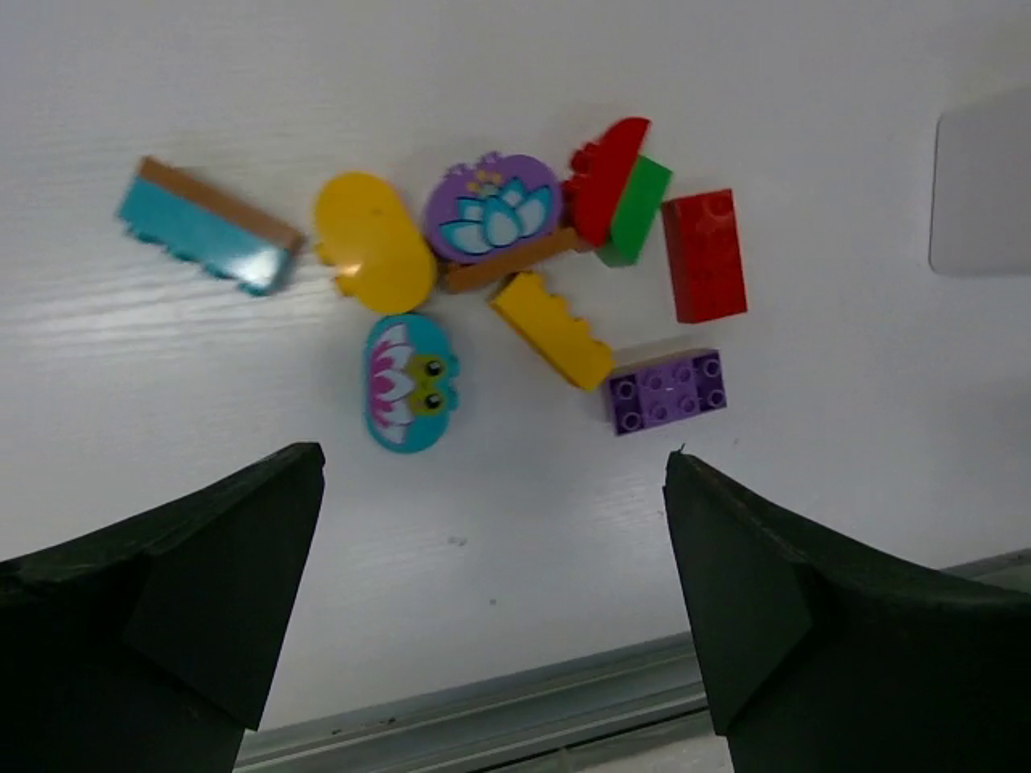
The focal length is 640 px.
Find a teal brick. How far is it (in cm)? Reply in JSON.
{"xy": [210, 226], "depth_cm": 25.5}
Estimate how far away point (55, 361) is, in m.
0.277
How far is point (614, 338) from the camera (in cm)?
33.2
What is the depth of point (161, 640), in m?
0.084
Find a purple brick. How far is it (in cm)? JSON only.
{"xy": [667, 392], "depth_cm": 32.3}
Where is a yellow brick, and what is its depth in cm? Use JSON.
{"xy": [551, 329], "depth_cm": 29.2}
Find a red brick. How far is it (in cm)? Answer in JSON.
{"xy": [704, 255], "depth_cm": 31.7}
